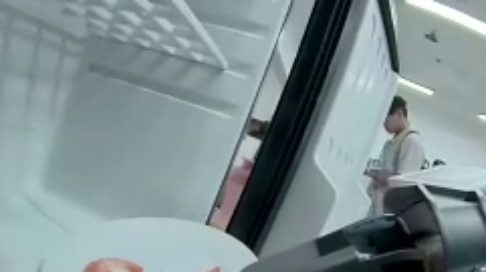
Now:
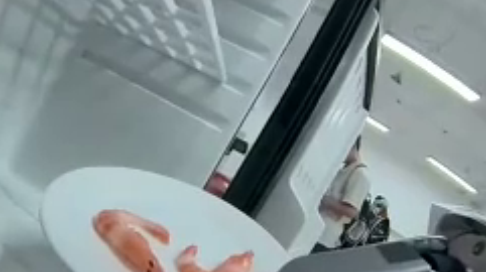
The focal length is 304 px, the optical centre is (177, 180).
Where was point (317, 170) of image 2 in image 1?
[352, 143]
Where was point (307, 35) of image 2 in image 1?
[306, 4]
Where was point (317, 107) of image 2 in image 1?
[329, 76]
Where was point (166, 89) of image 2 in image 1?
[171, 87]
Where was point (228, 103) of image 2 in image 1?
[235, 89]
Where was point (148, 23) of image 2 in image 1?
[136, 26]
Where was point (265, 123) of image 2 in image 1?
[277, 103]
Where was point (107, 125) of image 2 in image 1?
[123, 132]
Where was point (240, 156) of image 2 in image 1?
[257, 140]
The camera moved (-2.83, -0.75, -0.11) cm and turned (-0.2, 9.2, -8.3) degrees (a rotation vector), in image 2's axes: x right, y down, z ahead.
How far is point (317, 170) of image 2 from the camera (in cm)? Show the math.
In image 1: (352, 143)
Lens distortion: too large to triangulate
Depth ~ 50.6 cm
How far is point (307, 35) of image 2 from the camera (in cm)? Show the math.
In image 1: (306, 4)
Lens distortion: too large to triangulate
Depth ~ 28.4 cm
